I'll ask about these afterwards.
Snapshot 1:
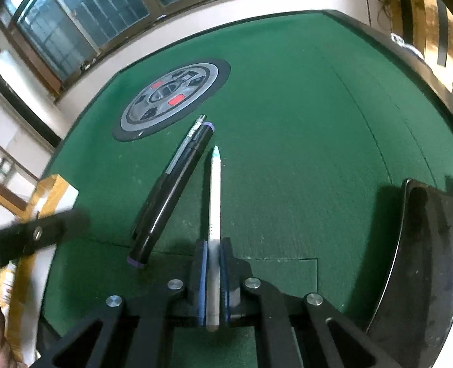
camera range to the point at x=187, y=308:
7 cm
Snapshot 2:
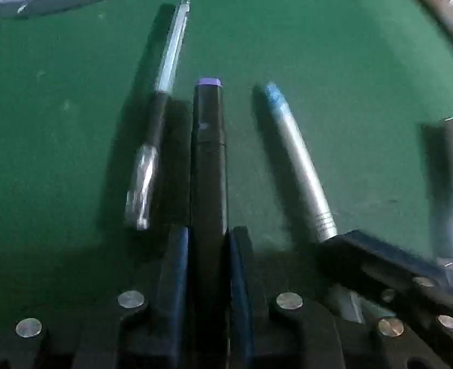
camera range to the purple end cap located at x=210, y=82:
15 cm
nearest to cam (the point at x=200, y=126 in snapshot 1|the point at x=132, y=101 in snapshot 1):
The point at x=200, y=126 in snapshot 1
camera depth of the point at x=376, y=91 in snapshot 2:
21 cm
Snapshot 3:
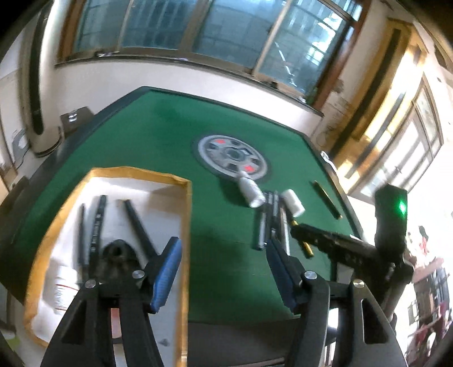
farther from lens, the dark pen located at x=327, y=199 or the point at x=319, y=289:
The dark pen located at x=327, y=199
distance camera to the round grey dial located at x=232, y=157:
45 cm
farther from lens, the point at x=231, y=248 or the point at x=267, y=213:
The point at x=267, y=213
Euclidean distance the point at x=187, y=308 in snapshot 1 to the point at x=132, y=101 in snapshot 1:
39 cm
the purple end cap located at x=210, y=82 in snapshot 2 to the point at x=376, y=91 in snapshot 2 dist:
13 cm
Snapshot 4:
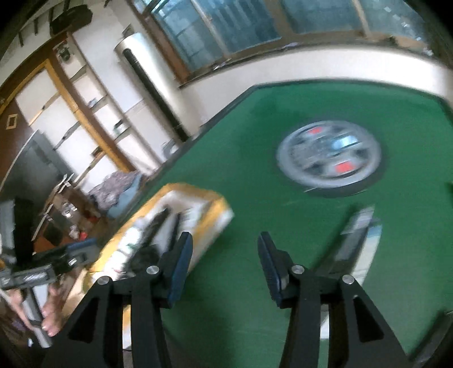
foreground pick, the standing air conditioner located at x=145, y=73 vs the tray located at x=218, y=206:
The tray
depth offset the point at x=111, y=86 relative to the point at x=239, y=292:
123 cm
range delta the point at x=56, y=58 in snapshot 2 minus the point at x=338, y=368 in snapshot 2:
10 cm
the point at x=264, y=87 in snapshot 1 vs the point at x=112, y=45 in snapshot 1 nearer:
The point at x=264, y=87 in snapshot 1
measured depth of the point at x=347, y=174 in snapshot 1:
12 cm
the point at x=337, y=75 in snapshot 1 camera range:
19 cm
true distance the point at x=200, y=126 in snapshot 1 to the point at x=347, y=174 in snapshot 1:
14 cm
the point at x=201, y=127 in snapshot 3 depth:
51 cm
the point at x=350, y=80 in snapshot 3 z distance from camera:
105 cm
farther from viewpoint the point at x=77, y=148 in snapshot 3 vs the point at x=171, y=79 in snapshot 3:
The point at x=171, y=79 in snapshot 3
